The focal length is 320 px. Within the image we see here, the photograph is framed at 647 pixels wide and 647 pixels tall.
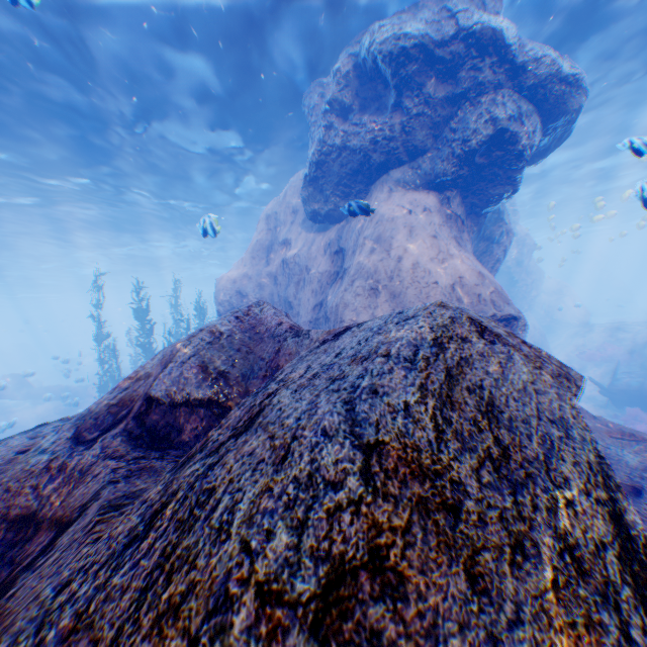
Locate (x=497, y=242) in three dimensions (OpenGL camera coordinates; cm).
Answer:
(580, 271, -1076)

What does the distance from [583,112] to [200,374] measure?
1922 cm

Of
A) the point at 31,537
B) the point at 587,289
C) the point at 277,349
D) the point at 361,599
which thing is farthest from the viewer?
the point at 587,289

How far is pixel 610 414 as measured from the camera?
14.7 meters

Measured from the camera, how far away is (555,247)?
53.2 m

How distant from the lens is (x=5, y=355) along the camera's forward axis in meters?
42.3

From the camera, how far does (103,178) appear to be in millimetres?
15102

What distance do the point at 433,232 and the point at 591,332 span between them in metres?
24.1

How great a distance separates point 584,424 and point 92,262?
128 ft

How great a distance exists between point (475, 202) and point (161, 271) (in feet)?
134

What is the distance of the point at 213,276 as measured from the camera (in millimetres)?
50688

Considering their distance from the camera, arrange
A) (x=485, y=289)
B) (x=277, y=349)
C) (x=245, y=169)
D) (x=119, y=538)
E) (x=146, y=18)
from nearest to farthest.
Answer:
1. (x=119, y=538)
2. (x=277, y=349)
3. (x=485, y=289)
4. (x=146, y=18)
5. (x=245, y=169)

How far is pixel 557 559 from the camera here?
3.55ft

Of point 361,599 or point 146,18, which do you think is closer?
point 361,599

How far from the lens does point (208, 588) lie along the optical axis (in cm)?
88

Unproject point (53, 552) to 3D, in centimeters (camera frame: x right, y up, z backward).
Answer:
(-132, -111, -157)

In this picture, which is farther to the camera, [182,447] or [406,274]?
[406,274]

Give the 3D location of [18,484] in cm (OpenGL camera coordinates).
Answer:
(-230, -122, -244)

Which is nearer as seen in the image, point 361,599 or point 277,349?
point 361,599

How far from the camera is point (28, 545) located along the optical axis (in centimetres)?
217

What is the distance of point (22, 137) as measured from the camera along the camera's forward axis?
11.5 meters

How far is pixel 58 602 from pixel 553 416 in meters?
2.16

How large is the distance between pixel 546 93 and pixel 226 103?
9279mm
